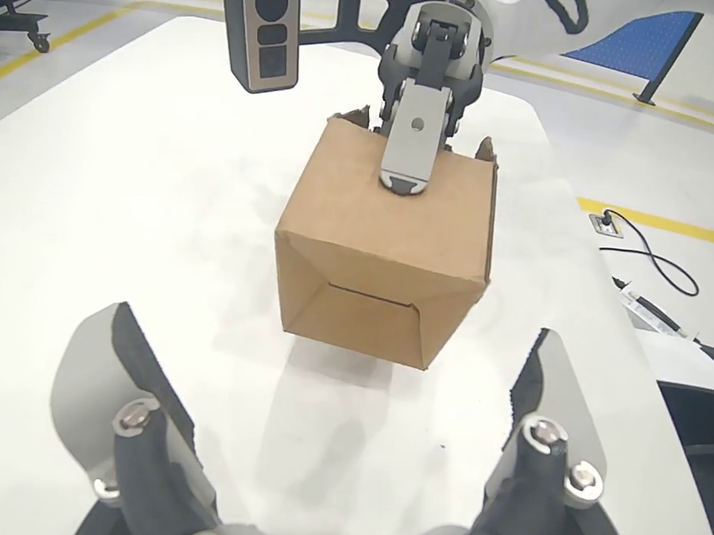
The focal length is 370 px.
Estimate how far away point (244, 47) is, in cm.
19.6
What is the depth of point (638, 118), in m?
2.461
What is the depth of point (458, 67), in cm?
17.2
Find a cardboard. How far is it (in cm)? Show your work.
Pixel: (381, 274)
Edges: (282, 216), (489, 275)
Size in pixels = √((489 - 282)² + (275 - 216)²) = 215 px
Real size ≈ 8.0 cm
Distance from the camera = focal length × real size / size in pixels = 370 × 8.0 / 215 = 13.8 cm
